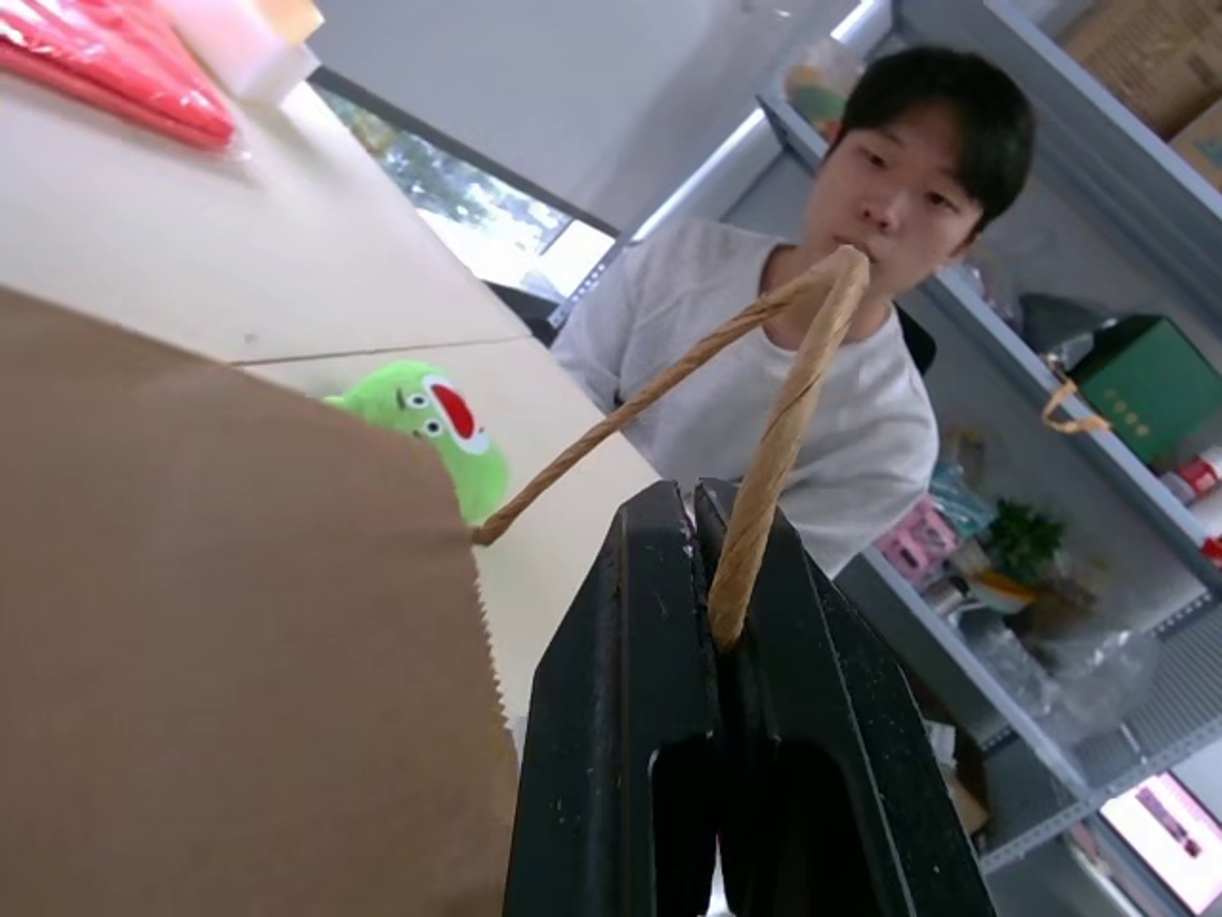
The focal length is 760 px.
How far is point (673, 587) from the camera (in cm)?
6.7
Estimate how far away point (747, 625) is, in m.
0.064
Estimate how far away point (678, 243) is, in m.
0.902
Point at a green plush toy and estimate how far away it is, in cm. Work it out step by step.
Pixel: (409, 400)
Endpoints: (371, 375), (505, 489)
Apparent span = √((505 - 371)² + (489 - 375)²) = 176 px
Physical span ≈ 9.1 cm
Distance from the camera = focal length · physical span / apparent span = 760 · 9.1 / 176 = 39.3 cm
